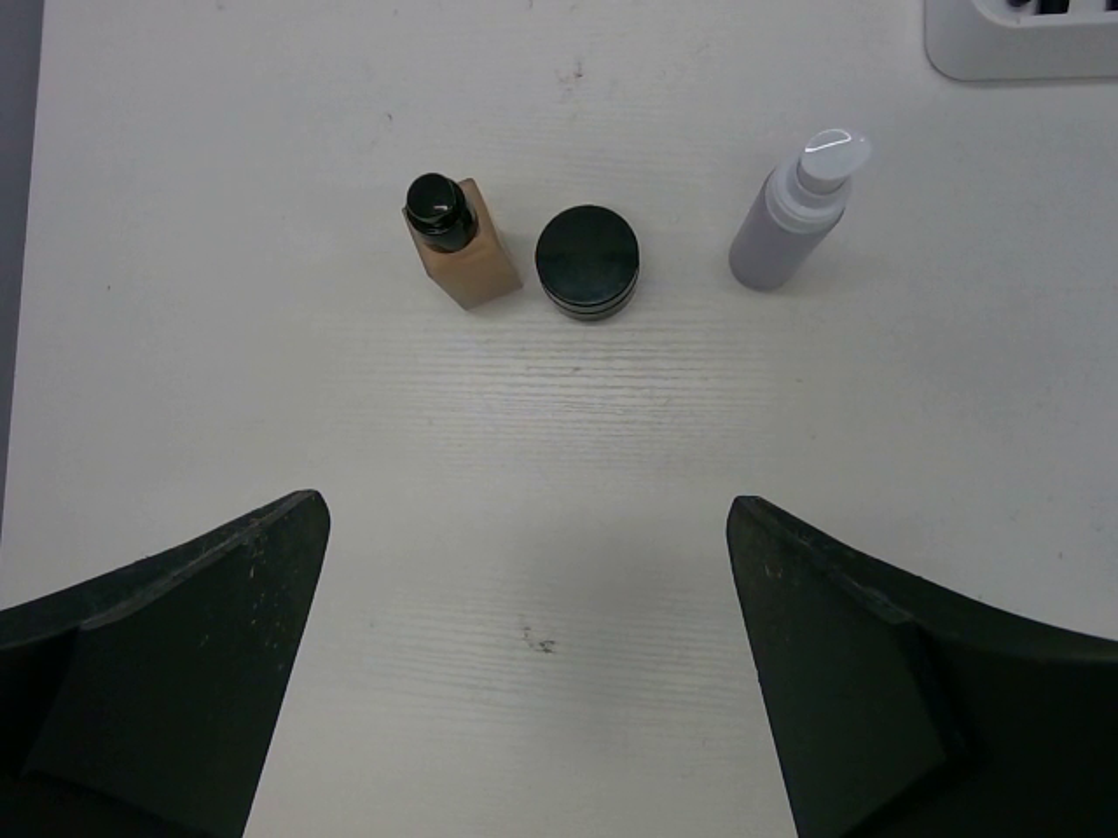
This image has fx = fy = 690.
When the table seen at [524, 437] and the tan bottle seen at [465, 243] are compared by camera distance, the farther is the table.
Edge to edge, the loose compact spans 4cm.
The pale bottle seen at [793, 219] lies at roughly 24cm from the camera.
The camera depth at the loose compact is 29cm.
